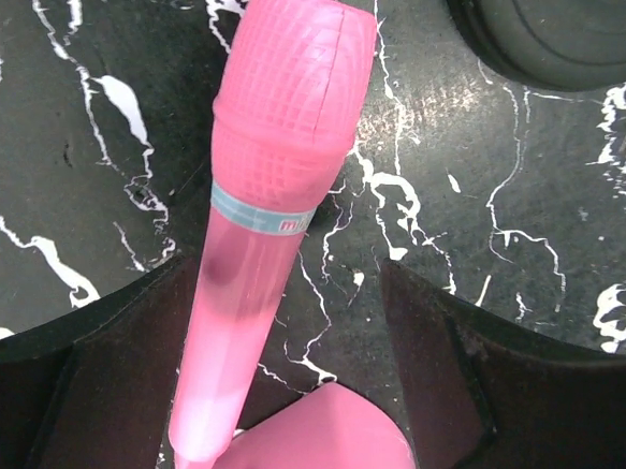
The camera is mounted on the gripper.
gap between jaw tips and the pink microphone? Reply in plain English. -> Straight-line range from the fingertips to the pink microphone: 6.0 cm.
